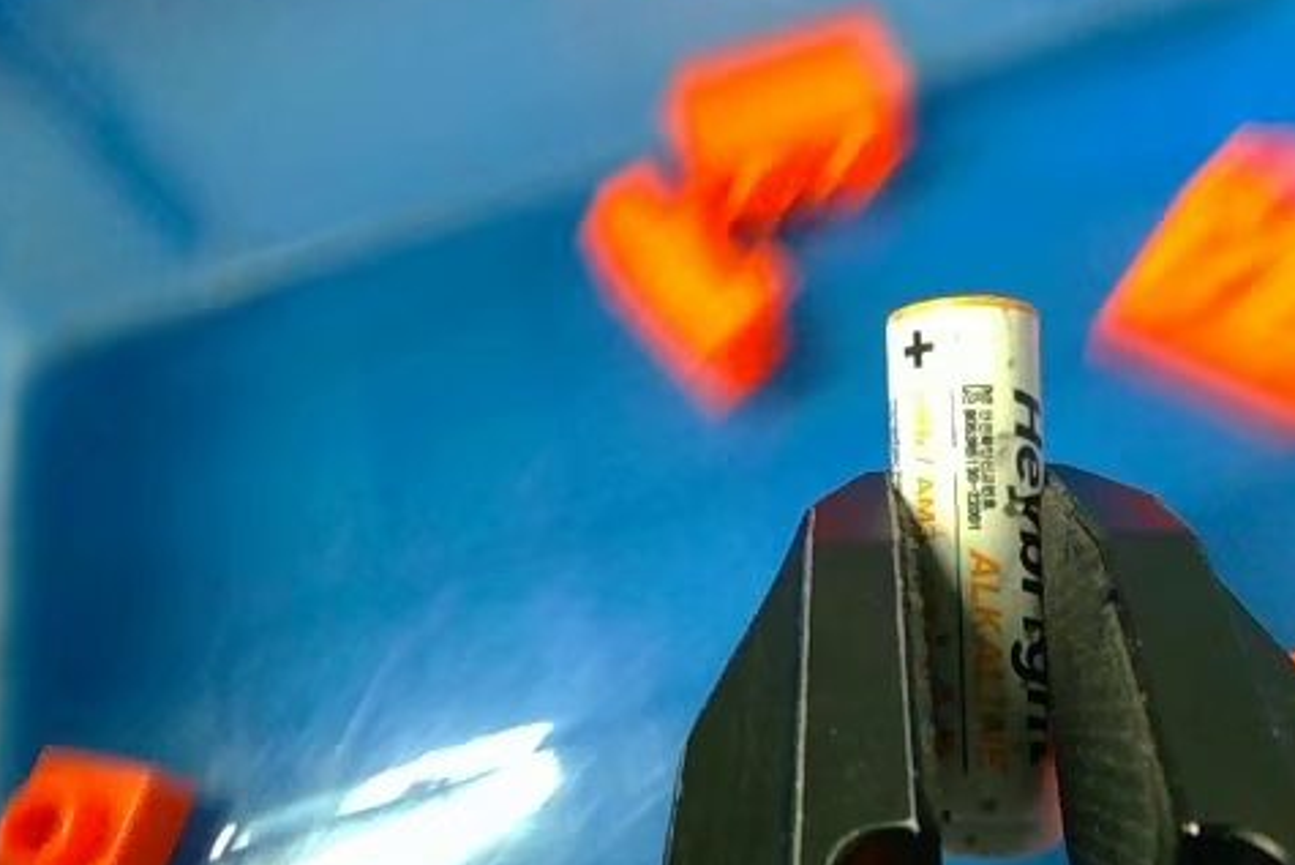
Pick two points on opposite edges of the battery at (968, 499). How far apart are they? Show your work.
Physical span ≈ 4.7 cm
Edge pixels: (962, 298), (981, 855)
Apparent span = √((981 − 962)² + (855 − 298)²) = 557 px
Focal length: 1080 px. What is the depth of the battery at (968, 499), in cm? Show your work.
Distance = focal length × physical span / apparent span = 1080 × 4.7 / 557 = 9.1 cm
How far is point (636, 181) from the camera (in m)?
0.157
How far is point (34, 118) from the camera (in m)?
0.143
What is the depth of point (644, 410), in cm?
15.4
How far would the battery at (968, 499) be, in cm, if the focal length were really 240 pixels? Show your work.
Distance = focal length × physical span / apparent span = 240 × 4.7 / 557 = 2.0 cm
